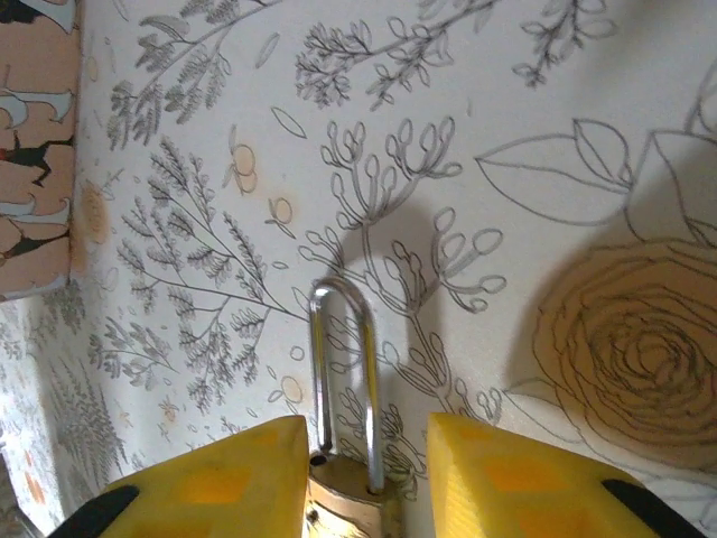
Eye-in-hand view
Subtracting the depth of the padlock seen at (x=350, y=498) from that of pixel (x=53, y=365) gives 0.202 m.
Along the camera's viewing axis, pixel (x=552, y=460) is 0.069 m out.
Pixel (x=585, y=247) sits 0.073 m from the camera.
The camera is separated from pixel (x=413, y=103) by 0.087 m.
Taking depth into account, pixel (x=413, y=103) and the padlock seen at (x=350, y=498) are 0.096 m apart.
From the viewpoint of this photo, pixel (x=528, y=481) is 0.070 m away.
